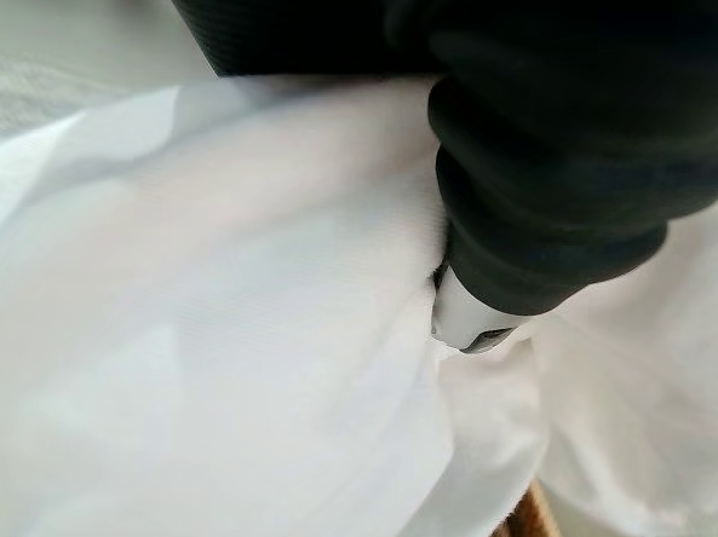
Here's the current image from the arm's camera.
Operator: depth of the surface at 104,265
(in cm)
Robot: around 9.8 centimeters
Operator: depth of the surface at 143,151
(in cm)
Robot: around 9.6 centimeters
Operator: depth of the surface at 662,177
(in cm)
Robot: around 5.9 centimeters
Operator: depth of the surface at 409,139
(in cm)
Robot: around 8.6 centimeters
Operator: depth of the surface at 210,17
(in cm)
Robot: around 7.9 centimeters
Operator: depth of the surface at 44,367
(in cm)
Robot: around 10.4 centimeters
